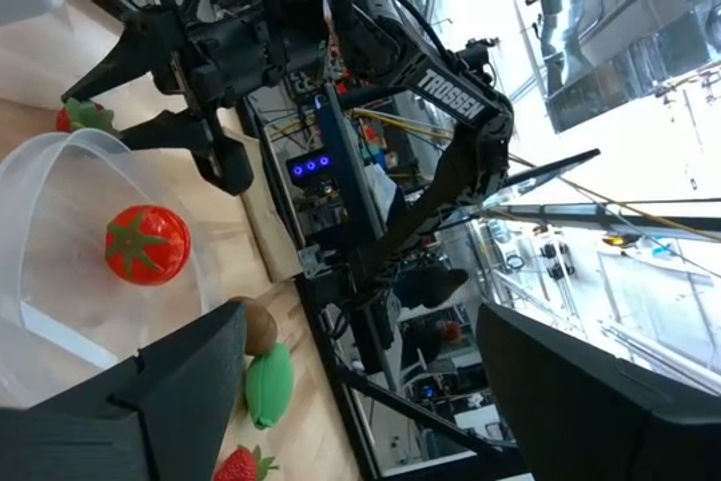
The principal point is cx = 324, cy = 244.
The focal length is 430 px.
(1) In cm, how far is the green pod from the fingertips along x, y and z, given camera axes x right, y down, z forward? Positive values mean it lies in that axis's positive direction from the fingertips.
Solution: (-6.0, 11.3, 27.7)
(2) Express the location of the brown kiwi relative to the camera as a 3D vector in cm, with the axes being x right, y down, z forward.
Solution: (-5.8, 8.1, 40.2)
